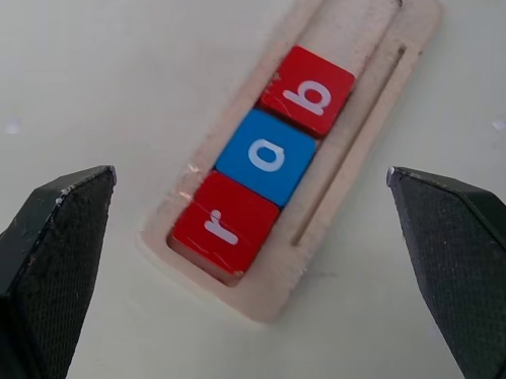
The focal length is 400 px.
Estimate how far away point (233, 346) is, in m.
0.145
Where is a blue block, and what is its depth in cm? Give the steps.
Location: (269, 154)
Endpoints: (233, 136), (301, 175)
Size in pixels = sqrt((301 - 233)**2 + (175 - 136)**2) = 78 px
True size ~ 3.1 cm
Depth = focal length * true size / size in pixels = 400 * 3.1 / 78 = 15.9 cm
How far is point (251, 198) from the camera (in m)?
0.153
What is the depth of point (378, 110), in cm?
17.0
